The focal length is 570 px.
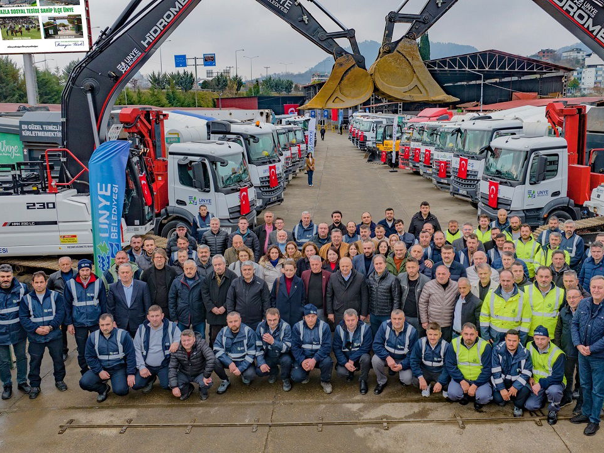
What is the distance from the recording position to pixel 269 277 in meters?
8.28

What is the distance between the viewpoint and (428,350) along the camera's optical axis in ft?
21.8

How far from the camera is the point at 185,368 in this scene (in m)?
7.04

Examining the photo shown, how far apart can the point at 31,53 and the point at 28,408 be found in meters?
30.1

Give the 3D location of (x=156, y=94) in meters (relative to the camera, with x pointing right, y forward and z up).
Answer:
(-13.98, 56.06, 12.71)

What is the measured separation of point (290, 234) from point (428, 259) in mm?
4320

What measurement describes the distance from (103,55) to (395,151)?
21.1m

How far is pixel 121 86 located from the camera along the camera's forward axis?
11.3 m

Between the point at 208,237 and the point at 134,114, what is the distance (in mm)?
4573

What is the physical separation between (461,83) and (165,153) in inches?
1904

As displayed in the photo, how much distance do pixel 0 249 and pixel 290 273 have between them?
6.06m

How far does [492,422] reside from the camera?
6182 mm

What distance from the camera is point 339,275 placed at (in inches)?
294

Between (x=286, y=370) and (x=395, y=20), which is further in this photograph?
(x=395, y=20)

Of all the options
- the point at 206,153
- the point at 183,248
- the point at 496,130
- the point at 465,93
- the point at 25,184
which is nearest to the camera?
the point at 183,248

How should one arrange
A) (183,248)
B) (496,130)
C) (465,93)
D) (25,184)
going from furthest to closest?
(465,93), (496,130), (25,184), (183,248)

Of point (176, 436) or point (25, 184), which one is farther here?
point (25, 184)

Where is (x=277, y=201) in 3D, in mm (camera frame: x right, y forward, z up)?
(-793, 18536, 804)

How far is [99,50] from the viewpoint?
1106cm

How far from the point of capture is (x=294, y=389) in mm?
7239

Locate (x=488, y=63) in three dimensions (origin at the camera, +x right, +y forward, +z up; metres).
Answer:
(18.54, 55.58, 16.24)

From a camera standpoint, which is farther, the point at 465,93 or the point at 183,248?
the point at 465,93

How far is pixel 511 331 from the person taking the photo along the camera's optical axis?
6.18 metres
